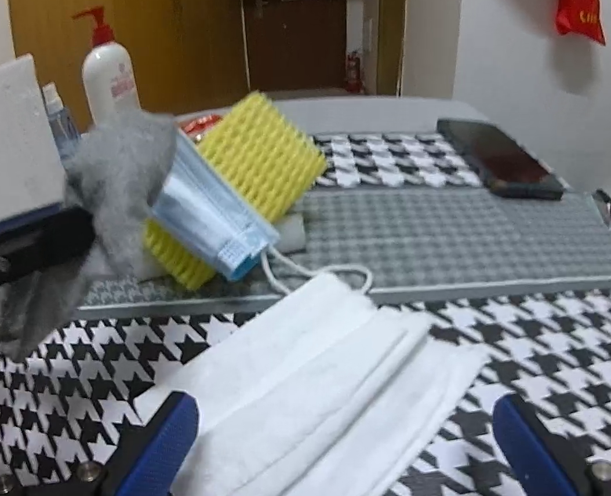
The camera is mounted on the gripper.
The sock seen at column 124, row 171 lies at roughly 11 cm from the camera.
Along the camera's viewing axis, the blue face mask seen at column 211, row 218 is 18 cm out.
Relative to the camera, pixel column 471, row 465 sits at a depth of 11 cm.
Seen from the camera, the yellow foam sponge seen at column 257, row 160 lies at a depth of 20 cm.
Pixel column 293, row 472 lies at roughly 11 cm from the camera.
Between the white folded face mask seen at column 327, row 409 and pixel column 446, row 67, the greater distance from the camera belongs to pixel column 446, row 67.
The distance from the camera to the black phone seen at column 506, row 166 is 28 cm.
